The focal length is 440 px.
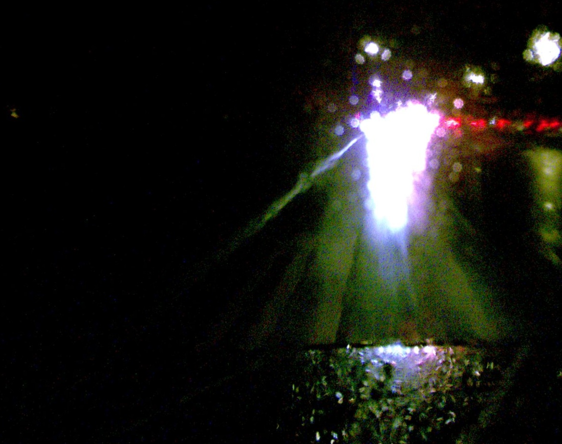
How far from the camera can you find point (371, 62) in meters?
45.3

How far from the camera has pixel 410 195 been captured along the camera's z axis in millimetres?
9276

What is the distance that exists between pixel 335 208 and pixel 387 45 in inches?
837

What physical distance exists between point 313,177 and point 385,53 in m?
19.3

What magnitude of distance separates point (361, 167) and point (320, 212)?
7114 millimetres

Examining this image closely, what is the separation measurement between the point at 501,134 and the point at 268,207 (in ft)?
85.0

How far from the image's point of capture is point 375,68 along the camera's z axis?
4578 centimetres

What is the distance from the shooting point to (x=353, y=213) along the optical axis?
774 cm

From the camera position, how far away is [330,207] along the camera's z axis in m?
8.48

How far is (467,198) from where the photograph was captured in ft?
28.0

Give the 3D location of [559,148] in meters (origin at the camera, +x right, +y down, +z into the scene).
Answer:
(11.30, -2.69, 16.40)

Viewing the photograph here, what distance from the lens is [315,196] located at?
9.73 metres

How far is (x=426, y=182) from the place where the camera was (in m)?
10.9

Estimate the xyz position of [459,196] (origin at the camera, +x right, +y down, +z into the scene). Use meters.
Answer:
(3.57, -0.41, 8.70)

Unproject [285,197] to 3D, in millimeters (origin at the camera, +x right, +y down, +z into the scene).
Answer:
(63, -459, 9121)

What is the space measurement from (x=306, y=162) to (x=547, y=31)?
74687mm

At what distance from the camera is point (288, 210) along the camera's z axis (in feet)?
28.6
